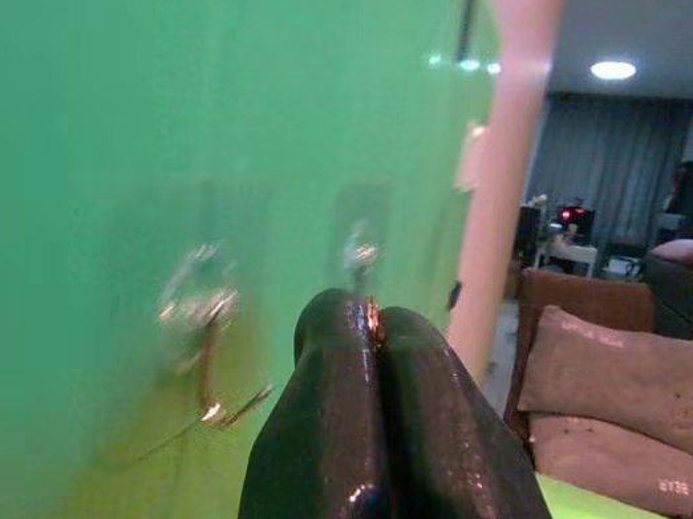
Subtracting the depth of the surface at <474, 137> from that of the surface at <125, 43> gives -297 mm.
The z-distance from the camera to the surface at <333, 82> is 168 mm.
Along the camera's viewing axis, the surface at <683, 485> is 1042 mm out.
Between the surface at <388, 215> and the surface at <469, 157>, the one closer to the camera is the surface at <388, 215>.
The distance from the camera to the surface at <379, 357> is 80 mm.
